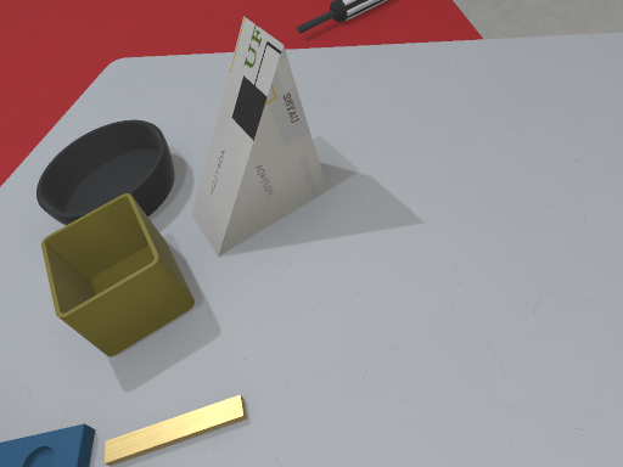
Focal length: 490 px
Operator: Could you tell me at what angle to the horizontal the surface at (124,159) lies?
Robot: 0 deg
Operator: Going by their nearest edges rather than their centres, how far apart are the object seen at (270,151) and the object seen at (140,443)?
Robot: 9.9 centimetres
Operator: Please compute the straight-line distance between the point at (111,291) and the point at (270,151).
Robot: 11.7 centimetres
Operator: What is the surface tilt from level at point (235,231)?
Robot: 90 deg
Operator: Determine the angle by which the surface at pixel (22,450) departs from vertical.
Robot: 89 deg
